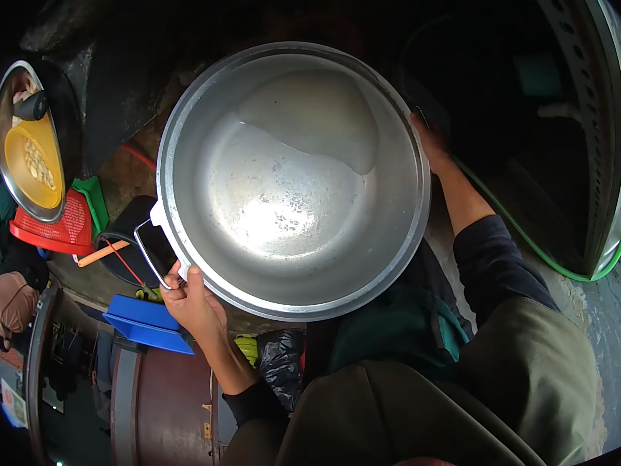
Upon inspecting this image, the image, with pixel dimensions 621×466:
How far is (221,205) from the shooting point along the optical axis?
0.470 m

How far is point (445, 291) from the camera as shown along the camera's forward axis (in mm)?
411

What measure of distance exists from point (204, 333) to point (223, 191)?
0.294m

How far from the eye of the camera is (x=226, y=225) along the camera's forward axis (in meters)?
0.477

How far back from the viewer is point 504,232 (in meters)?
0.250

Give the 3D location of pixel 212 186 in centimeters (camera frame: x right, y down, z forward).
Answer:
(-20.3, -9.7, 45.8)

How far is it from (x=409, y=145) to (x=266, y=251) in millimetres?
378

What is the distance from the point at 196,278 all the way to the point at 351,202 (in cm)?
40.5

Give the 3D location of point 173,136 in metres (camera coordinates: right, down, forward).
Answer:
(-0.200, -0.140, 0.284)

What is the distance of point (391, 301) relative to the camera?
382mm

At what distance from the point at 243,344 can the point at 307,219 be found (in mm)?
1586

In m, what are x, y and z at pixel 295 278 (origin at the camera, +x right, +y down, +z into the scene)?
(-0.032, 0.095, 0.490)

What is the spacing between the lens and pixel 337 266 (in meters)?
0.529

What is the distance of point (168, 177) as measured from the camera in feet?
0.948

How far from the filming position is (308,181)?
0.536 meters

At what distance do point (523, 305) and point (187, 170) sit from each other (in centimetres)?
51.4

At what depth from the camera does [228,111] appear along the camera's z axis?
1.409 feet
